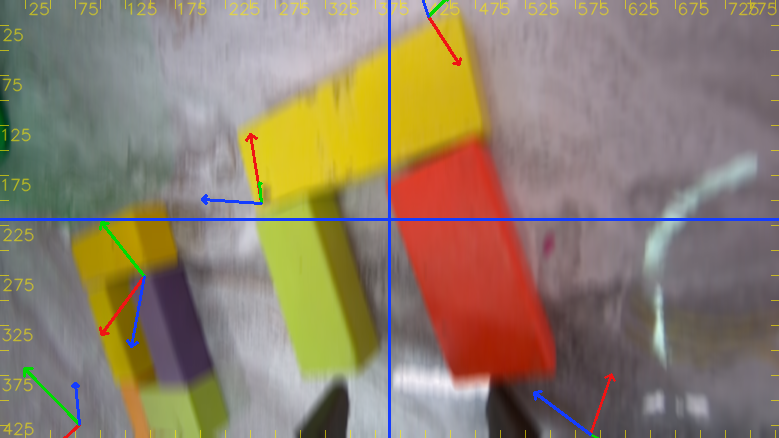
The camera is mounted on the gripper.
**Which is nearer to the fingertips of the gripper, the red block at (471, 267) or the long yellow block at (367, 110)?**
the red block

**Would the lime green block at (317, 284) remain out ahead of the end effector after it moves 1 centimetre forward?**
yep

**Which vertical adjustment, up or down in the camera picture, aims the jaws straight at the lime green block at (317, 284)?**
up

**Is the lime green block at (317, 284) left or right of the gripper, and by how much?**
left by 3.5 centimetres

